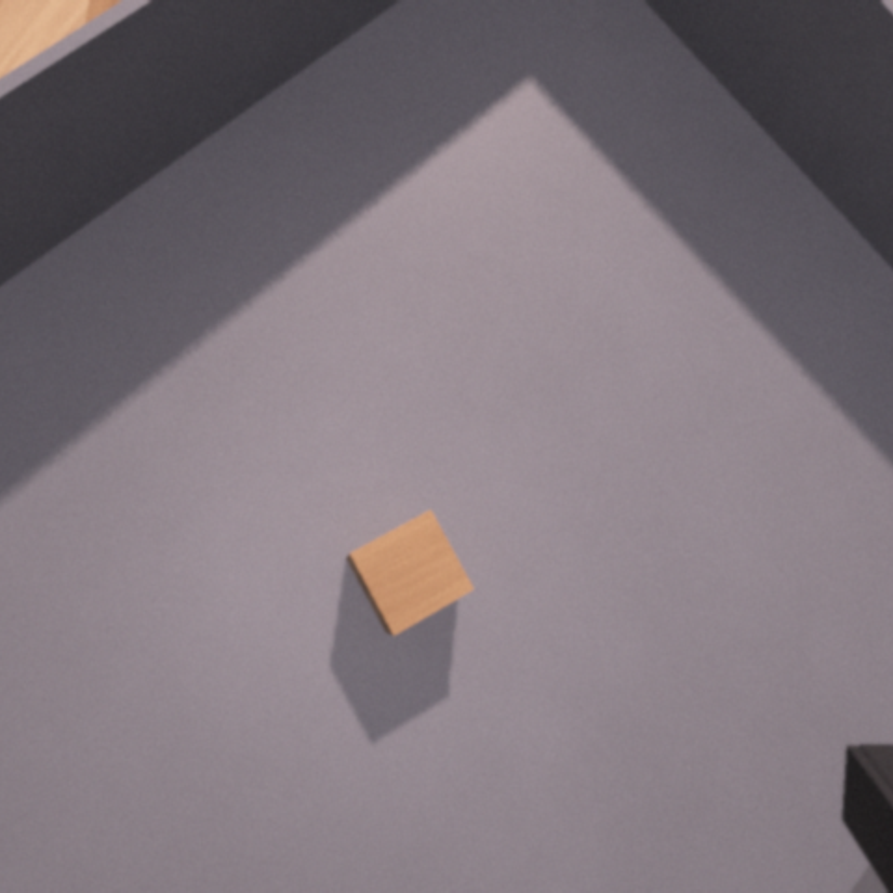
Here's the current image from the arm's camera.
### How should the jaws travel relative to themselves to get to the bin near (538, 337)?
A. right by 20 mm; down by 50 mm; forward by 139 mm
B. right by 20 mm; up by 50 mm; forward by 139 mm
C. left by 20 mm; down by 50 mm; forward by 139 mm
D. left by 20 mm; up by 50 mm; forward by 139 mm
B. right by 20 mm; up by 50 mm; forward by 139 mm

### How far is the cube from where the fingertips are?
A. 185 mm
B. 379 mm
C. 90 mm
D. 778 mm
C. 90 mm

